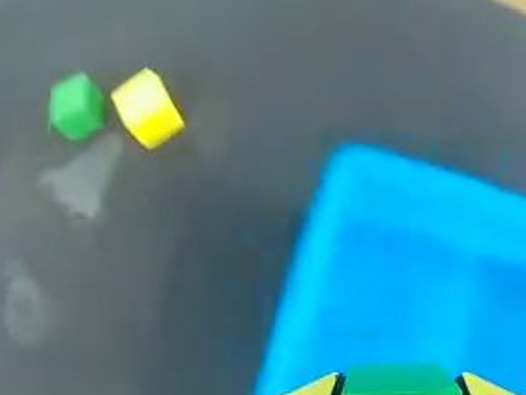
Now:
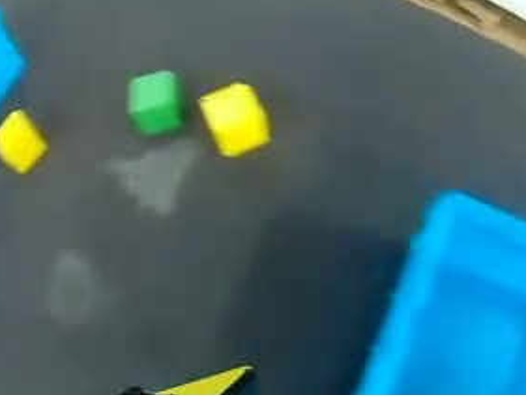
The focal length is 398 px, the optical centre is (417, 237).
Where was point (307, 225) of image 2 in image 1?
[227, 204]
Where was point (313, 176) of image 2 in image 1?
[230, 151]
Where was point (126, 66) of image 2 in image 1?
[53, 76]
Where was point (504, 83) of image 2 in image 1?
[441, 18]
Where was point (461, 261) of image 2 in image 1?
[391, 222]
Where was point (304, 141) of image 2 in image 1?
[219, 115]
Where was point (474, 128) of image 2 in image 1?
[407, 71]
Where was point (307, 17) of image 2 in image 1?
out of view
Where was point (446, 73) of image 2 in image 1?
[373, 17]
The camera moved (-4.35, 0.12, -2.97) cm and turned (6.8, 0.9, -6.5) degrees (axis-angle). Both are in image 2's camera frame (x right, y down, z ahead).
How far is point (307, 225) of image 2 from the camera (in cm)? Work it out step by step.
Same point in image 1: (227, 204)
Lens distortion: too large to triangulate
Depth ≈ 24.0 cm
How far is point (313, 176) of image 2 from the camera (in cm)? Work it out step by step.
Same point in image 1: (230, 151)
Lens distortion: too large to triangulate
Depth ≈ 25.0 cm
